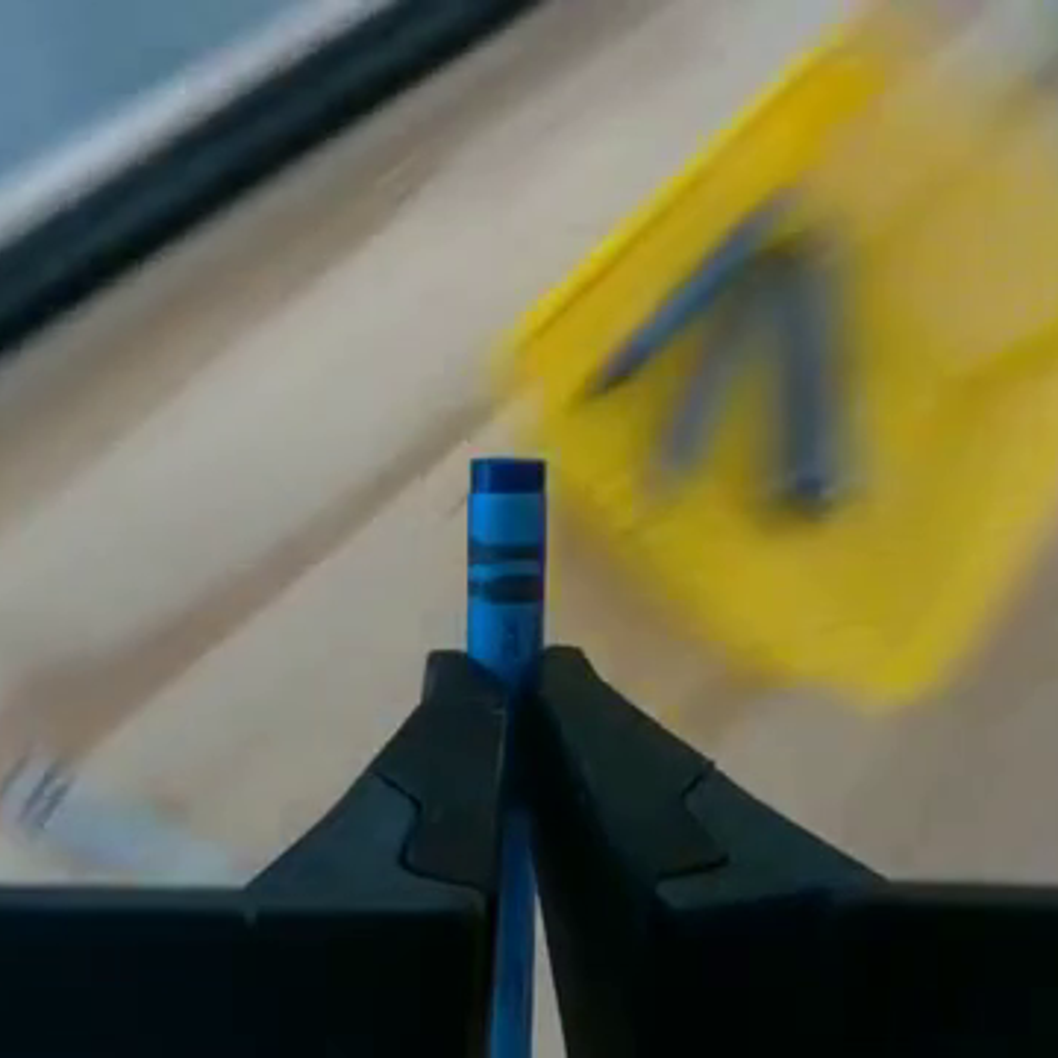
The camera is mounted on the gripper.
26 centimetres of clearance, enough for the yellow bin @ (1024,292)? Yep.
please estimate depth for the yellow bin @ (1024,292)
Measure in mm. 286
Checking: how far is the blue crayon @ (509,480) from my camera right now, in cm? 9.9
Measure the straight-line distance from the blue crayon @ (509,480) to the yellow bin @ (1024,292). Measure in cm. 26.3
